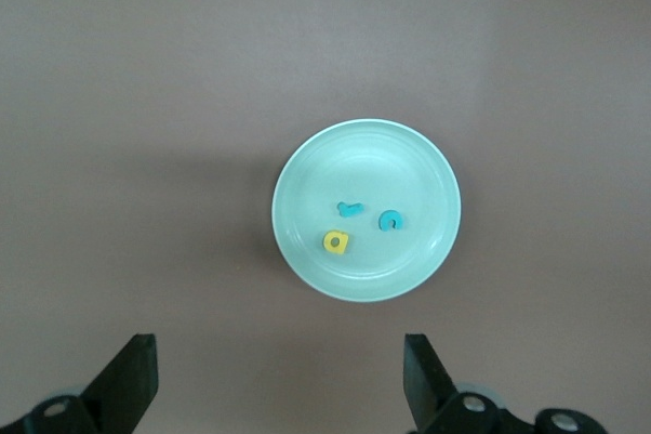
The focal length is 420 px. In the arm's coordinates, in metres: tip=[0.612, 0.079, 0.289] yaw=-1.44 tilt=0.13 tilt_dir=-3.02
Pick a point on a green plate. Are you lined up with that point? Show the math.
Green plate: pixel (392, 153)
Where the gripper would land: (298, 183)
Offset right in the image ≈ 0.100 m
Offset up in the image ≈ 0.029 m
Image right, in the arm's axes = (cos(yaw), sin(yaw)) = (cos(-1.44), sin(-1.44)) = (0.130, -0.991)
Image up, in the arm's axes = (-sin(yaw), cos(yaw)) = (0.991, 0.130)
Move = offset right × image right + offset up × image up = 0.100 × (0.130, -0.991) + 0.029 × (0.991, 0.130) = (0.042, -0.095) m
Goal = tip + move = (0.612, 0.079) + (0.042, -0.095) = (0.654, -0.016) m
Distance to move = √(0.042² + (-0.095)²) = 0.104 m
Lined up (within 0.02 m)? 0.104 ≥ 0.02, so no
